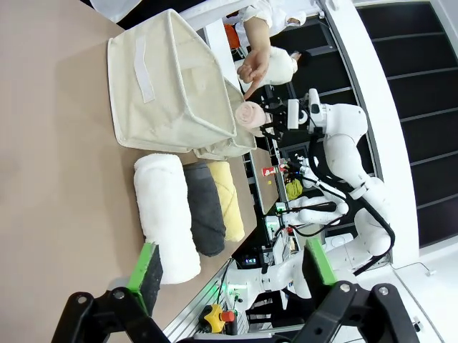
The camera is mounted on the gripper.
Input: Okay, and how long is the white towel at (x=159, y=181)? Measure in cm. A rough figure will do.
Output: around 21 centimetres
Input: 3 centimetres: is the white towel at (x=159, y=181) wider than that? (Y/N)
Output: Y
Input: Give the depth of the yellow towel at (x=220, y=169) relative to the camera. Measure in cm. A rough figure will do.
Output: Close to 70 centimetres.
Input: How distant is the yellow towel at (x=220, y=169) from the grey towel at (x=207, y=226)? Measure in cm. A rough figure will do.
Output: My estimate is 21 centimetres.
Input: Distance of the grey towel at (x=207, y=226) from the lens? Measure in cm. A rough figure will do.
Output: I'd estimate 54 centimetres.
